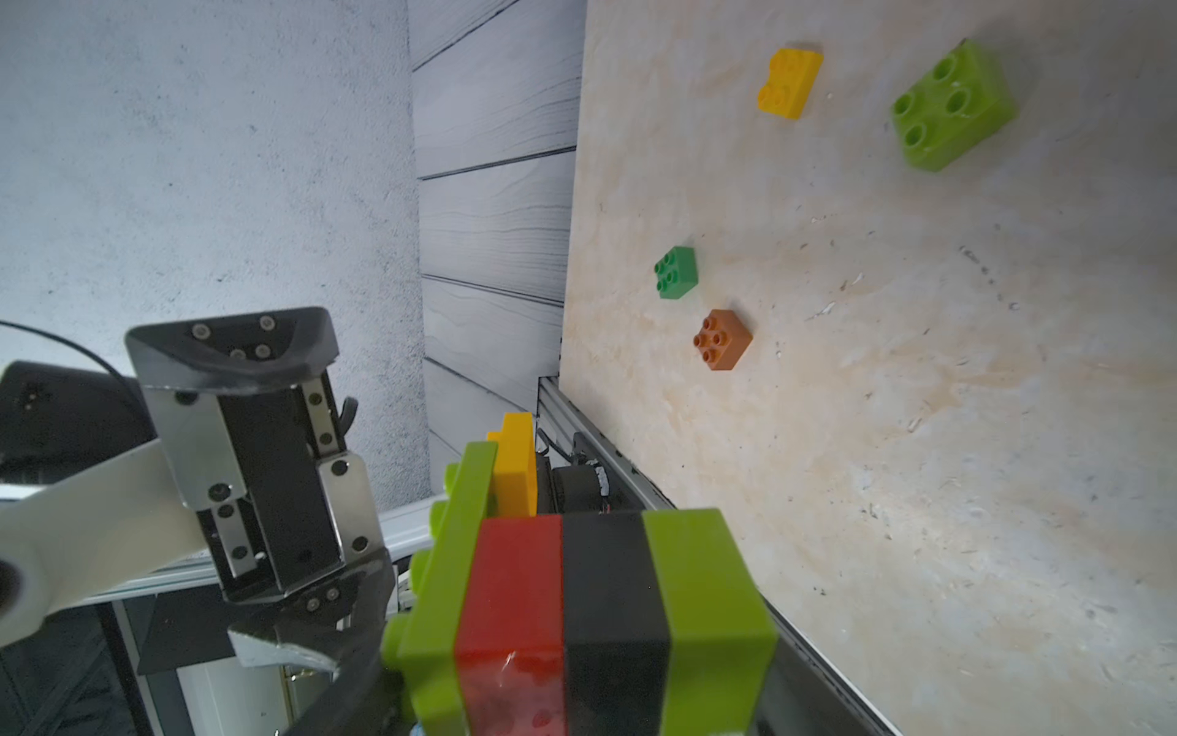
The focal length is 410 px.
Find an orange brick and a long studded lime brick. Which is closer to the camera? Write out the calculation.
Orange brick: pixel (721, 341), depth: about 29.9 cm
Long studded lime brick: pixel (958, 103), depth: about 16.9 cm
Compare the depths: 16.9 < 29.9
Answer: long studded lime brick
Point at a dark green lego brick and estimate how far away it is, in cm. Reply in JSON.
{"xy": [676, 272], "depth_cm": 35.3}
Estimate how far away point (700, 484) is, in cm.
36.1
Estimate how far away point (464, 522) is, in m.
0.10
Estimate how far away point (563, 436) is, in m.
0.66
